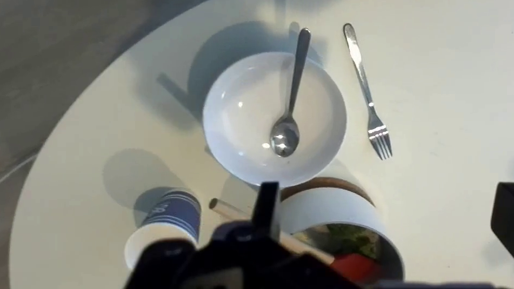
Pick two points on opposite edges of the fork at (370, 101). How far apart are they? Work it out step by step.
True size ≈ 19.4 cm
Edges: (352, 25), (384, 159)
Apparent size = √((384 − 352)² + (159 − 25)²) = 138 px
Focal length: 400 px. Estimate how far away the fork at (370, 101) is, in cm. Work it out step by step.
Depth = focal length × true size / apparent size = 400 × 19.4 / 138 = 56.2 cm
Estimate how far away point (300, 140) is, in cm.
54.2
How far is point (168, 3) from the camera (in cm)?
114.7
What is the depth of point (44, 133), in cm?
125.4
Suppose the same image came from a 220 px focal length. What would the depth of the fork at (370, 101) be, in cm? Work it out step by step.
Depth = focal length × true size / apparent size = 220 × 19.4 / 138 = 30.9 cm
